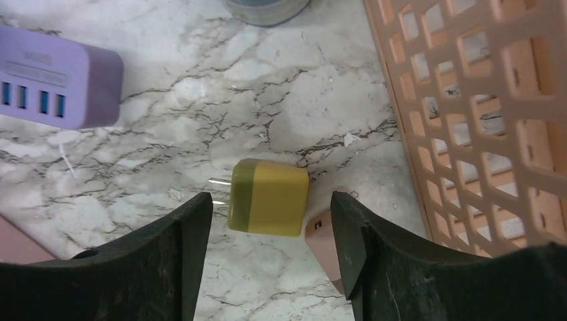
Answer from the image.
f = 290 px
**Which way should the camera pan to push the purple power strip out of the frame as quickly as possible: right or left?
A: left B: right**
B

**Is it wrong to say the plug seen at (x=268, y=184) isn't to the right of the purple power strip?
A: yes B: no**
A

